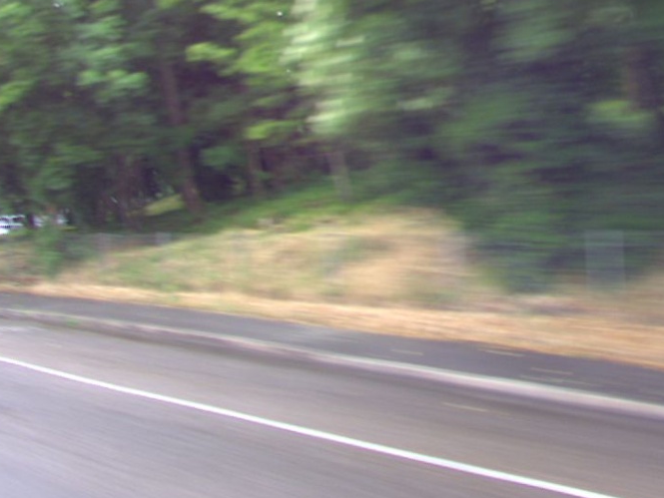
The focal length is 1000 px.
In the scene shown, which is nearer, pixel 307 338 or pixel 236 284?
pixel 307 338

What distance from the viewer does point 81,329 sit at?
16.5 m

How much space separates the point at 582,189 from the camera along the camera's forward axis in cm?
1076

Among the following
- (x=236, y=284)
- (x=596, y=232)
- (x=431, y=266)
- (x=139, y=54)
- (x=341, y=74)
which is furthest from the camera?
(x=139, y=54)

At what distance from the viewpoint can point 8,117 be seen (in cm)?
2266

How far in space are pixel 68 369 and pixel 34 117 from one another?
10633 mm

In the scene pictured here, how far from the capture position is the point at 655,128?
1635cm

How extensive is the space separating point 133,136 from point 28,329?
6013 mm

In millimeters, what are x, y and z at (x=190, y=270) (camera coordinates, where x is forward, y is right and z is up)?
(19030, -2448, -365)

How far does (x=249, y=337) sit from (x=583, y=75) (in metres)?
5.70

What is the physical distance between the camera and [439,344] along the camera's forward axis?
11.8m

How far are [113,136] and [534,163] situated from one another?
13.4 metres

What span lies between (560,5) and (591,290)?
11.2ft

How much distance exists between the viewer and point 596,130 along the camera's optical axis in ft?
34.3

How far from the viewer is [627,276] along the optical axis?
35.9 feet

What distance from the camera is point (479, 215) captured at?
39.9ft

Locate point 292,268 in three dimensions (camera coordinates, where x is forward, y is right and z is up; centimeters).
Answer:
(1654, -57, -30)

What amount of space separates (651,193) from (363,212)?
6326mm

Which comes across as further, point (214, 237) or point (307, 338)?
point (214, 237)

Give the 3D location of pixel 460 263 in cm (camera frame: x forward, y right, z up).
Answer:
(1393, 181, -21)

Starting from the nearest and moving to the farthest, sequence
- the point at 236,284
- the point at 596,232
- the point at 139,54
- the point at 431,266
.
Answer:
1. the point at 596,232
2. the point at 431,266
3. the point at 236,284
4. the point at 139,54

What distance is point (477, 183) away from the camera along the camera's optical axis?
1260cm

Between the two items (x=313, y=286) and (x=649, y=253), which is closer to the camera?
(x=649, y=253)
